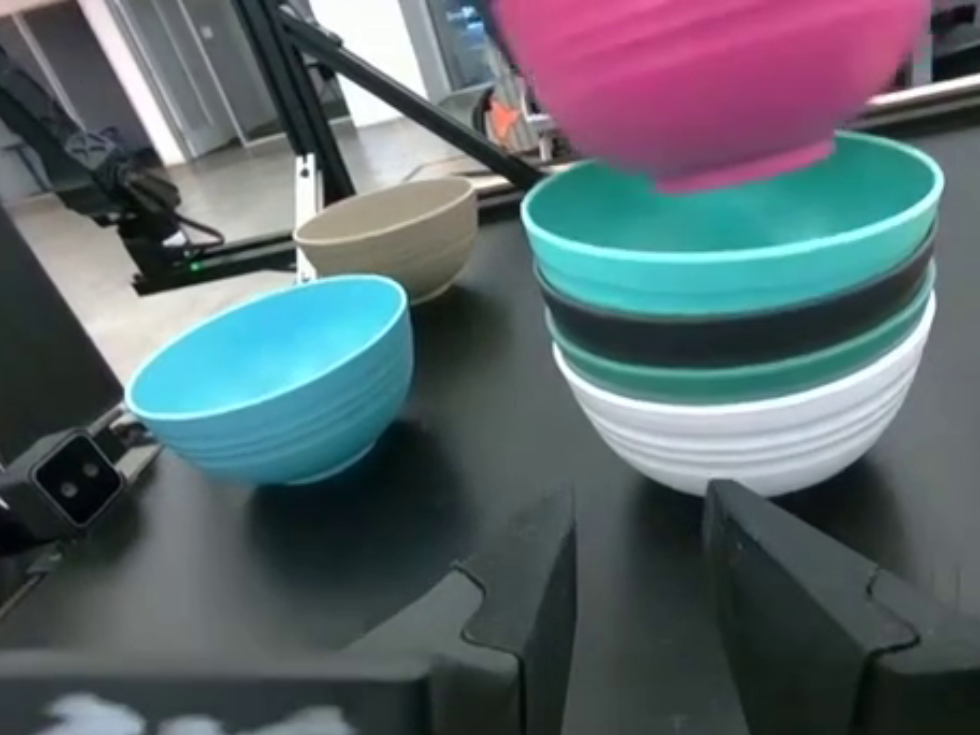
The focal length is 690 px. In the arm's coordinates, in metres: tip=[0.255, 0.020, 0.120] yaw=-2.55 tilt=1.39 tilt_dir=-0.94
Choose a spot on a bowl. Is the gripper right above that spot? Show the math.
Bowl: pixel (710, 76)
Spot straight below the gripper: below the picture
Error right in the picture ≈ 0.038 m
Error up in the picture ≈ 0.121 m
Picture right, in the arm's axes = (cos(yaw), sin(yaw)) = (cos(-2.55), sin(-2.55)) = (-0.830, -0.558)
Picture up, in the arm's axes = (-sin(yaw), cos(yaw)) = (0.558, -0.830)
Move = error right * picture right + error up * picture up = 0.038 * (-0.830, -0.558) + 0.121 * (0.558, -0.830) = (0.036, -0.122) m
Target = tip + move = (0.255, 0.020) + (0.036, -0.122) = (0.291, -0.102) m
Length of the move = sqrt(0.036^2 + (-0.122)^2) = 0.127 m
Lined up (within 0.02 m)? 0.127 >= 0.02, so no
